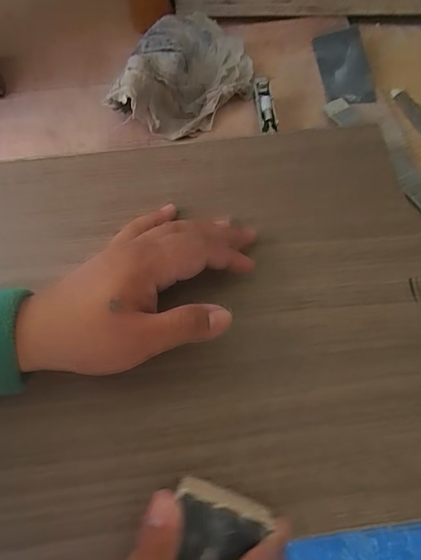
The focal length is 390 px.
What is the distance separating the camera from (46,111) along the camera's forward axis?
41.4cm

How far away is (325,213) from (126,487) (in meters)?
0.26

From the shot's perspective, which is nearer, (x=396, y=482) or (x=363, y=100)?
(x=396, y=482)

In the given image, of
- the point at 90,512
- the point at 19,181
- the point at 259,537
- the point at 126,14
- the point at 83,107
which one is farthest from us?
the point at 126,14

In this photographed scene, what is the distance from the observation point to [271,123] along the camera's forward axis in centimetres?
38.4

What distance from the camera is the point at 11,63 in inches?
17.37

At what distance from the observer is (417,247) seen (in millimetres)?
318

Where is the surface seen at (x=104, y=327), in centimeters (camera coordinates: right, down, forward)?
(-6.2, 2.8, 23.0)

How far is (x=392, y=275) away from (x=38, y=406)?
0.28 metres

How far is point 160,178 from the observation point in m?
0.34

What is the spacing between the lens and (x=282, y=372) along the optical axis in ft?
0.91

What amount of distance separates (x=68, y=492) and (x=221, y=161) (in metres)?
0.28

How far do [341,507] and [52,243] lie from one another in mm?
284

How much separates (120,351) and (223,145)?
0.699ft

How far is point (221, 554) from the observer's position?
0.23m

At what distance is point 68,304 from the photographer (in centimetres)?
23.3

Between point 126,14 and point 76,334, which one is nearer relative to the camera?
point 76,334

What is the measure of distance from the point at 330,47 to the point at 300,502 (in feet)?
1.50

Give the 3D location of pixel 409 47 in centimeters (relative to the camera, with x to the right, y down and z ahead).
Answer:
(23.5, -27.5, 46.5)

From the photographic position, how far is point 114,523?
0.25 meters

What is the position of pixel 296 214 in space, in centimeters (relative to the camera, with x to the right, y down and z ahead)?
(7.2, -5.5, 33.3)

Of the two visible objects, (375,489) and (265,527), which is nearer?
(265,527)

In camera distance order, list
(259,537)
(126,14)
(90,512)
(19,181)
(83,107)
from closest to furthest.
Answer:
(259,537) < (90,512) < (19,181) < (83,107) < (126,14)
